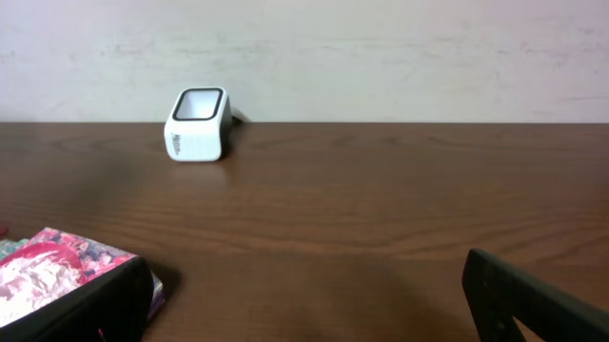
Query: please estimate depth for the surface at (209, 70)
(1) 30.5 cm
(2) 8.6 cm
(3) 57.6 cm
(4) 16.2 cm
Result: (3)
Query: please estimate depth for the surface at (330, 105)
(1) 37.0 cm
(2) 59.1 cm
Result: (2)
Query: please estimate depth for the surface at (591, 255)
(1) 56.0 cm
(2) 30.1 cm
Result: (2)
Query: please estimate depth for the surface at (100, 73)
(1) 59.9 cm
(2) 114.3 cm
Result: (1)
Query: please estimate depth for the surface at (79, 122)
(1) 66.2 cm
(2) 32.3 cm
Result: (1)
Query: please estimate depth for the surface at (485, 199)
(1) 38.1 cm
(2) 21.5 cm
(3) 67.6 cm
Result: (1)
